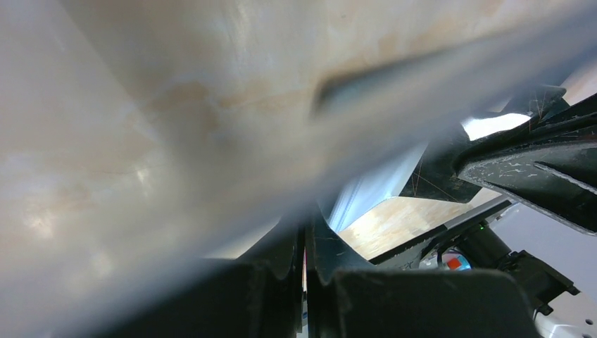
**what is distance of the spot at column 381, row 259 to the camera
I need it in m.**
0.373 meters

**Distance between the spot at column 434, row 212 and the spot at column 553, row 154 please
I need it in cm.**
17.9 centimeters

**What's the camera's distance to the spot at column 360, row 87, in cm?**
10.7 centimeters

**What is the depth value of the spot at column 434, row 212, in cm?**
32.1 centimeters

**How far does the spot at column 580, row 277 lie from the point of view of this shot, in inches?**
24.7 inches

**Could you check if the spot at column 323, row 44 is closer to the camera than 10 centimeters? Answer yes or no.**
yes

